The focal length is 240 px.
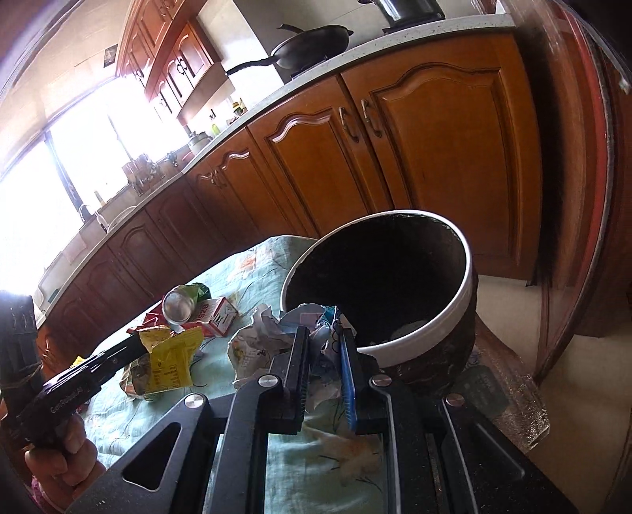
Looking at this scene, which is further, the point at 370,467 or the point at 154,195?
the point at 154,195

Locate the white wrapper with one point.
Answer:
(316, 328)

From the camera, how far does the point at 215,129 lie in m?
1.234

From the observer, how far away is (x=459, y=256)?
0.210 m

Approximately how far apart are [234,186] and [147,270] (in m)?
0.800

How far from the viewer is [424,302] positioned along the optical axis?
307 millimetres

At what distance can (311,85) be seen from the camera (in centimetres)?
52.2

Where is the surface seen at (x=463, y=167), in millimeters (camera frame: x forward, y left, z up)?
(478, -347, 251)

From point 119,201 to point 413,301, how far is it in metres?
2.004

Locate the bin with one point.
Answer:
[466,269]

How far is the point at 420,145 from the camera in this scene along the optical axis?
50.5 cm

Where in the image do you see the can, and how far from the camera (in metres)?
(180, 307), 0.288 metres

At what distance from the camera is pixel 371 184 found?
0.680m

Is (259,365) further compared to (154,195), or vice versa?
(154,195)

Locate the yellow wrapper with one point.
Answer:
(170, 356)

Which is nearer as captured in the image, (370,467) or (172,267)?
(370,467)

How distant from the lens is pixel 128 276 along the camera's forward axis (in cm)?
116.7

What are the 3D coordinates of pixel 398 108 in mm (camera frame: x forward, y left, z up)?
(461, -185, 385)

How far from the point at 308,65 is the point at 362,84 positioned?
1.218 feet

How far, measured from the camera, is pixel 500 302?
0.588 meters

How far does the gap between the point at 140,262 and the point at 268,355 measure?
1549mm
